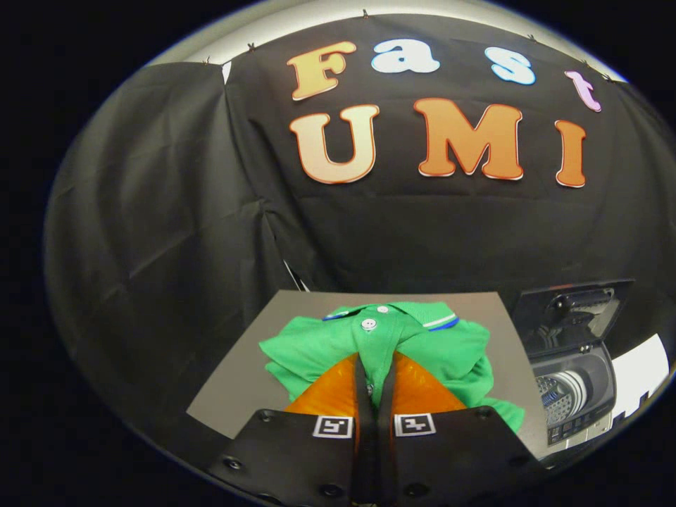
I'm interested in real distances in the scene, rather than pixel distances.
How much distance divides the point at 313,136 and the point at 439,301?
2.512 ft

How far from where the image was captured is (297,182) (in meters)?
0.89

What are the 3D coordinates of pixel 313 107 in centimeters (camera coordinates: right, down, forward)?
(-12.0, -61.5, 68.6)

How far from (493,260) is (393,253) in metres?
0.42

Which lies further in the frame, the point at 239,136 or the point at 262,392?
the point at 239,136

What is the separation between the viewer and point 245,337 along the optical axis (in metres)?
0.32

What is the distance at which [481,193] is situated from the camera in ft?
2.21

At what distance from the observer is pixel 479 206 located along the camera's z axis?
0.70m

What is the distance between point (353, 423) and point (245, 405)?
0.22m

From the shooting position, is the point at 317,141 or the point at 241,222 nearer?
the point at 317,141

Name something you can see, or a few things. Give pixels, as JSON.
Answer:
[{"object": "green polo shirt", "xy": [384, 345]}]

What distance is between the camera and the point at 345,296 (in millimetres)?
400

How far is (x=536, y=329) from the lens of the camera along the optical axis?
1.032 ft

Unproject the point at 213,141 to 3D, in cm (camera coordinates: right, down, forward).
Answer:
(-52.5, -50.9, 72.1)

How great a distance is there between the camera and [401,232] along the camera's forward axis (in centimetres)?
86.0

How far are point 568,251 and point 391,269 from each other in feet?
2.73

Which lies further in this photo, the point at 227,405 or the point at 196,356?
the point at 196,356

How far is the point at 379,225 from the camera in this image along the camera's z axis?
0.88 metres
